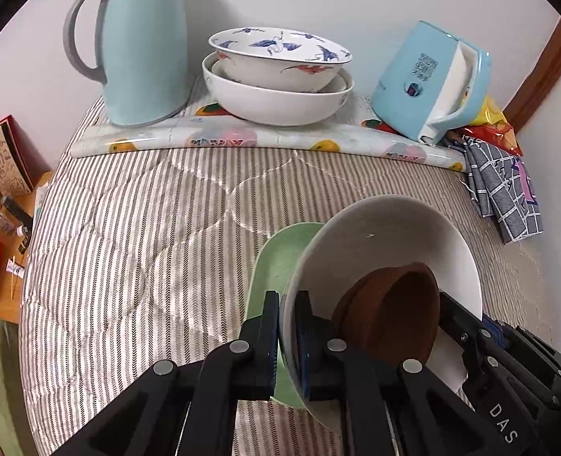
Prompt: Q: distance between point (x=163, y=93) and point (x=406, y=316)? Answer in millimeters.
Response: 341 mm

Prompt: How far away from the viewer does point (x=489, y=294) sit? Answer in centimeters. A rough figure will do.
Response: 25 cm

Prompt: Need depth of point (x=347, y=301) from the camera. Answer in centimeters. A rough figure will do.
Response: 10 cm

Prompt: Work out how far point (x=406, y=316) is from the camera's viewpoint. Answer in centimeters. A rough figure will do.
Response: 12 cm

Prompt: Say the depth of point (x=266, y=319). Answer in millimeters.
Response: 91 mm

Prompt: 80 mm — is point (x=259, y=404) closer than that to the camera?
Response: No

